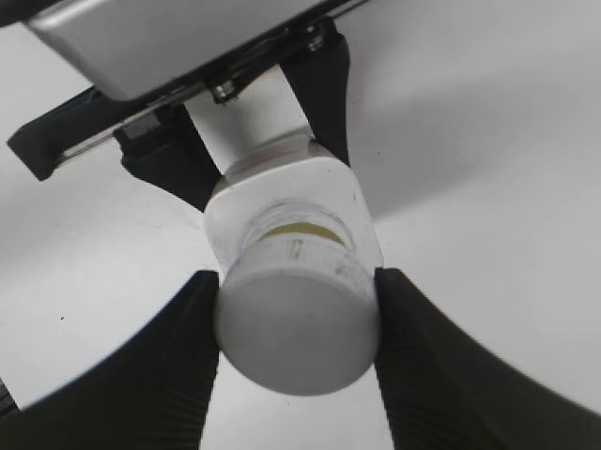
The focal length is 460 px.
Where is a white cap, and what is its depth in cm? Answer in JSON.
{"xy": [297, 318], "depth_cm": 10.2}
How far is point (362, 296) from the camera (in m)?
0.101
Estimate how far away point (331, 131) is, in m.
0.186
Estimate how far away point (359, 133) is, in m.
0.249
